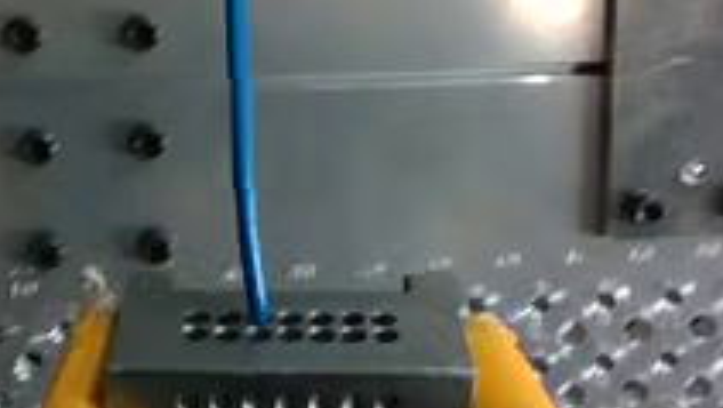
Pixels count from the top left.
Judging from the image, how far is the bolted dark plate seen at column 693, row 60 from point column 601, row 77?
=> 25 mm.
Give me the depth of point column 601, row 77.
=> 296 mm.
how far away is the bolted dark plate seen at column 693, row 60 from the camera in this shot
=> 296 mm.
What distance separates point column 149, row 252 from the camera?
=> 287 mm.
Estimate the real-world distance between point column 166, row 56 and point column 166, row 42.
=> 4 mm.
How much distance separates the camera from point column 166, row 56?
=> 274 mm.
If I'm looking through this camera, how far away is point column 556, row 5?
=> 289 mm.
